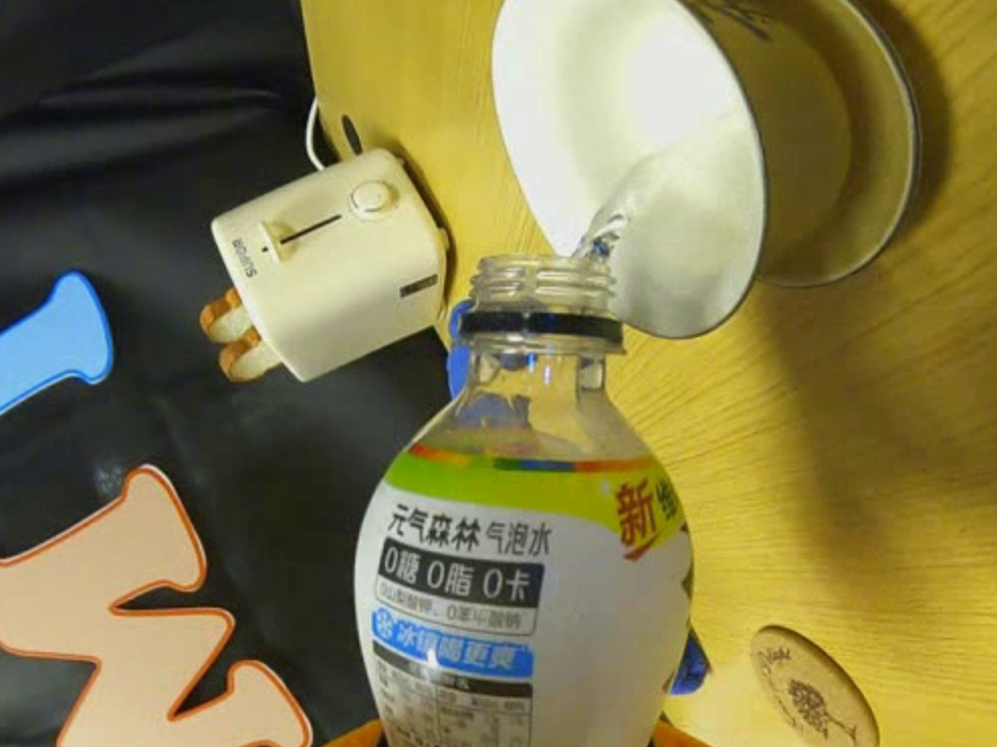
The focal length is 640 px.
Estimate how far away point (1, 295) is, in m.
0.583
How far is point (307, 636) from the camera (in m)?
0.568
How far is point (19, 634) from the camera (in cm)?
50.0
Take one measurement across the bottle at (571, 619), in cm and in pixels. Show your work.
True size ≈ 5.1 cm
Endpoints: (358, 619), (689, 619)
Size in pixels = 689 - 358 = 331 px
